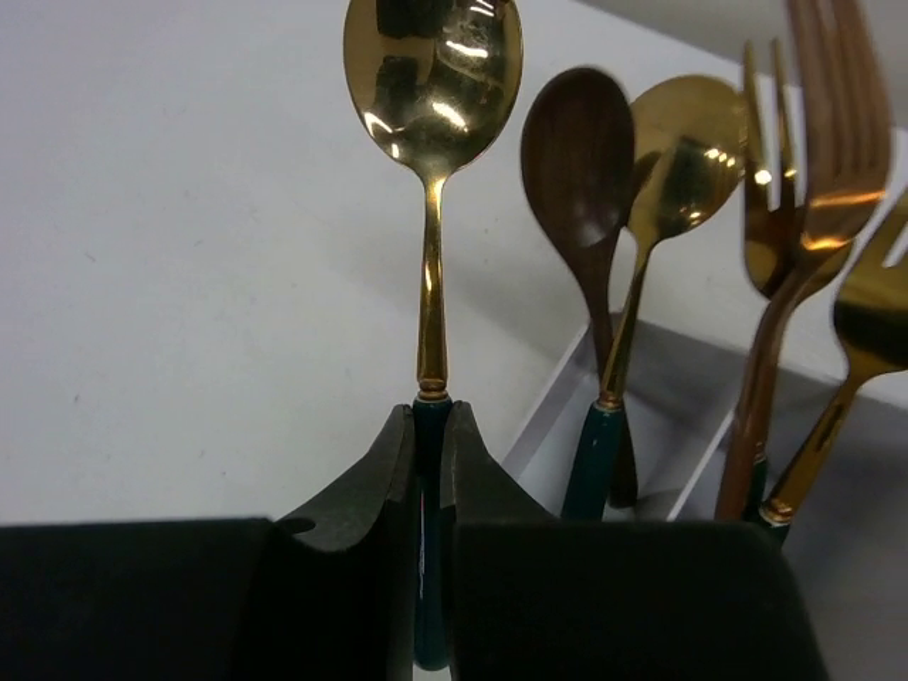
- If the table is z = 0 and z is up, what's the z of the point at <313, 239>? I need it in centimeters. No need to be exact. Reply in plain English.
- Its height is 0 centimetres.
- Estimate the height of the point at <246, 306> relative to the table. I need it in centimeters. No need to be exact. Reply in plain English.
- It's 0 centimetres up.
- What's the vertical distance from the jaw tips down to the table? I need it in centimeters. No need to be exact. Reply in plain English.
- The drop is 10 centimetres.
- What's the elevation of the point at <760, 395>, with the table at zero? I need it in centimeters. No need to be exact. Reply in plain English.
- Its height is 9 centimetres.
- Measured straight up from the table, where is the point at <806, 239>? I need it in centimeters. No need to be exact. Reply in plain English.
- Its height is 13 centimetres.
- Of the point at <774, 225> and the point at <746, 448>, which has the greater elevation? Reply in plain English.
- It's the point at <774, 225>.
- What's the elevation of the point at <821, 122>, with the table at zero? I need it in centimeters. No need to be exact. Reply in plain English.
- Its height is 14 centimetres.
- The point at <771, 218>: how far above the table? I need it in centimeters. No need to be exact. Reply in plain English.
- It's 13 centimetres up.
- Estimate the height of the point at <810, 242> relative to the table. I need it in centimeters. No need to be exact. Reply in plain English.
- It's 13 centimetres up.
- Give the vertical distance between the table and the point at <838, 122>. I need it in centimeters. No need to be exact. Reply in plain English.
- It's 14 centimetres up.
